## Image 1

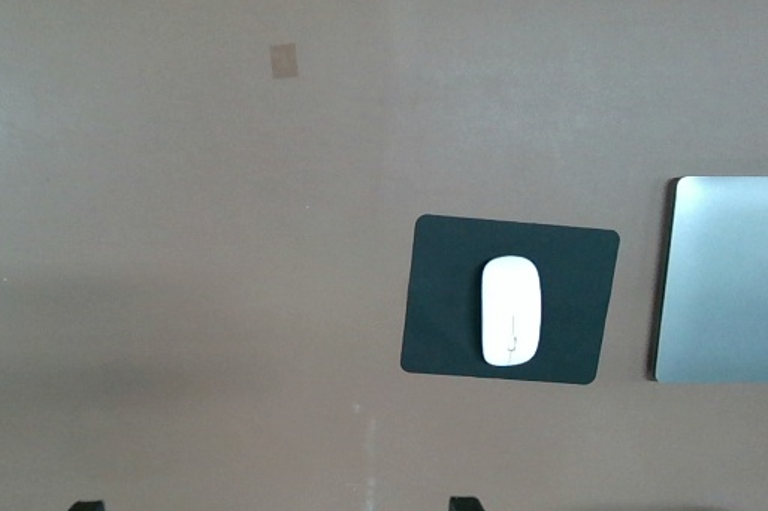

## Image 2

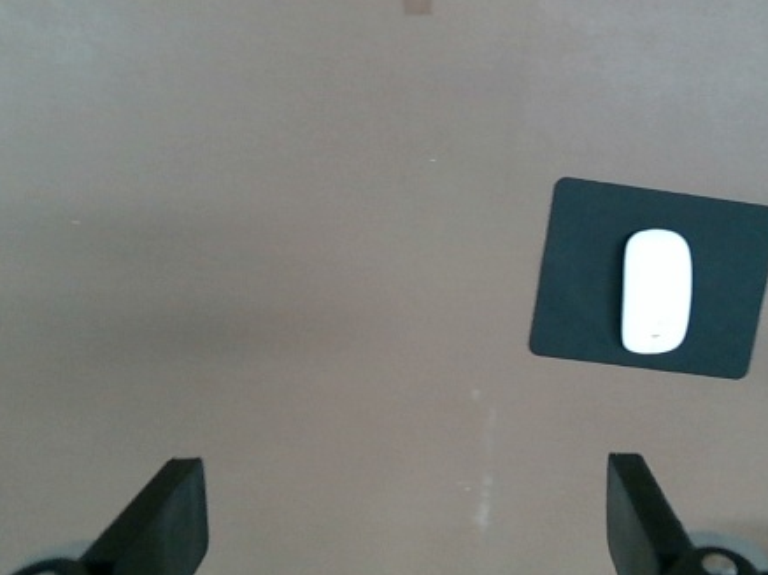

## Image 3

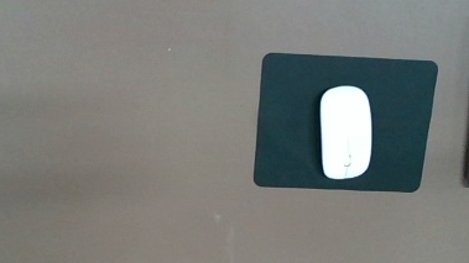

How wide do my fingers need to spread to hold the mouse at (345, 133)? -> about 5.9 centimetres
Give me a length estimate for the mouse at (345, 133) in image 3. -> about 10.9 centimetres
